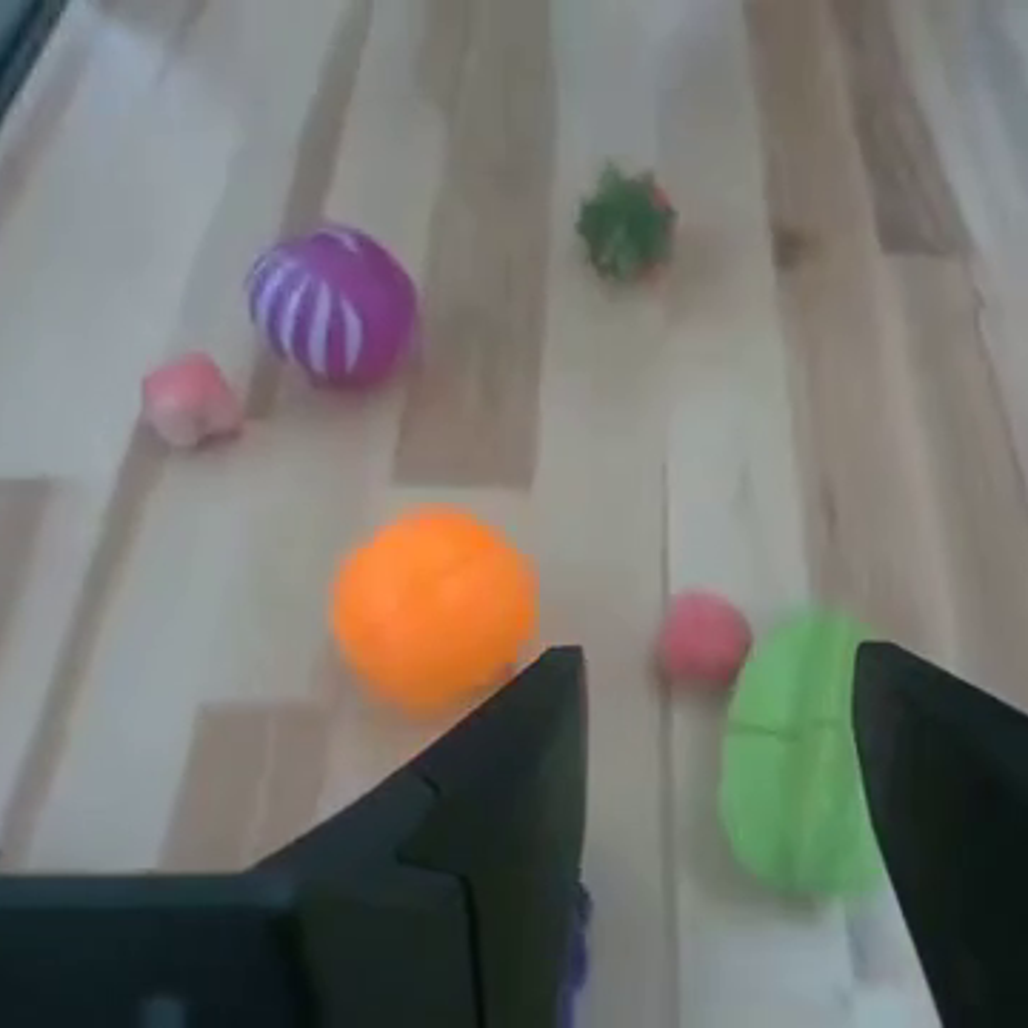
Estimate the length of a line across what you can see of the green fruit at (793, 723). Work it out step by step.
Real size ≈ 6.7 cm
Edge pixels: (787, 625), (804, 895)
Size in the image = √((804 - 787)² + (895 - 625)²) = 271 px
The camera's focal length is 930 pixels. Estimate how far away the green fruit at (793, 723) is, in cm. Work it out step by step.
Distance = focal length · real size / size in the image = 930 · 6.7 / 271 = 23.0 cm
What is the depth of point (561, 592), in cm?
28.1
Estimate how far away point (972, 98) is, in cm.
42.2
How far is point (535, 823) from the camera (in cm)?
7.4
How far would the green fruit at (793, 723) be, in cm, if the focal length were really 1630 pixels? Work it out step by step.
Distance = focal length · real size / size in the image = 1630 · 6.7 / 271 = 40.3 cm
